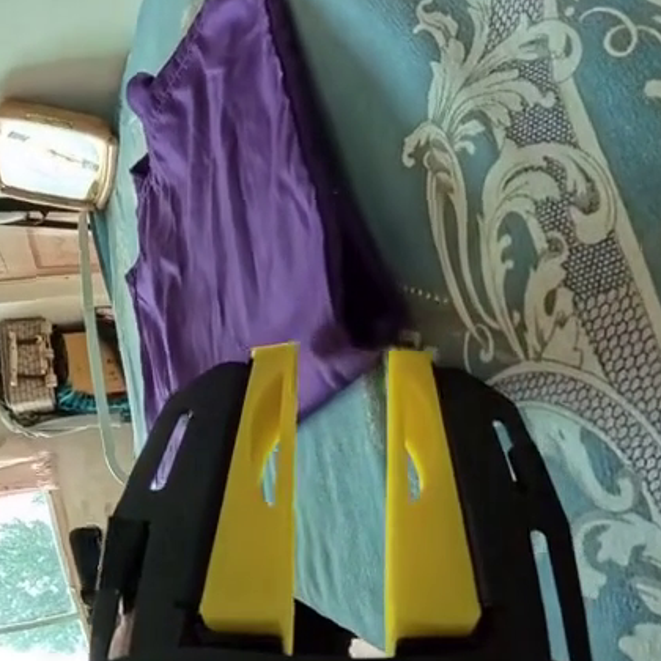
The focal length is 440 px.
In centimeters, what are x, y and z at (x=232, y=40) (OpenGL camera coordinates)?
(-8.5, 24.9, -33.1)

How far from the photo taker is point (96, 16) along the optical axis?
78.3 cm

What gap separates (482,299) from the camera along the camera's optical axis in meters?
0.17

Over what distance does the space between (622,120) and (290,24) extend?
10.14 inches

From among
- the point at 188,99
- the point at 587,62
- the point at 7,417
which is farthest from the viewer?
the point at 7,417

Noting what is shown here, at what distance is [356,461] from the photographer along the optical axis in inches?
9.72

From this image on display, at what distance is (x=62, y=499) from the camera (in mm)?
2953

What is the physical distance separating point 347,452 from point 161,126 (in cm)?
45.0

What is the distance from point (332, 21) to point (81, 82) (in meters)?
1.07

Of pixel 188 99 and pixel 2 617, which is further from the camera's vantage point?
pixel 2 617

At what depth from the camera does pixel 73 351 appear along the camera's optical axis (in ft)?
8.71

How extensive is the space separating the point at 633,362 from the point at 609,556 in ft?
0.21

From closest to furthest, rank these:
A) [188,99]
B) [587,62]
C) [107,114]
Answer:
[587,62] → [188,99] → [107,114]

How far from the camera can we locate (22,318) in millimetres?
2432

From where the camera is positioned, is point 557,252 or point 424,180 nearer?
point 557,252

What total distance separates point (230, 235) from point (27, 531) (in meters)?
3.79

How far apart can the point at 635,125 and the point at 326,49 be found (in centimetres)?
19.8

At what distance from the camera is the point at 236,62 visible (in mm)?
329

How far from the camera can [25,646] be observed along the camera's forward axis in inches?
102.16

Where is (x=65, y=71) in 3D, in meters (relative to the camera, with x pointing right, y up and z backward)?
(-0.670, 0.661, -0.902)

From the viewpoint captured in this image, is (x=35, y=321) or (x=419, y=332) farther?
(x=35, y=321)

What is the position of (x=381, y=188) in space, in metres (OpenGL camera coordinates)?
(0.025, 0.072, -0.215)

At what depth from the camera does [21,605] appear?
267.5cm
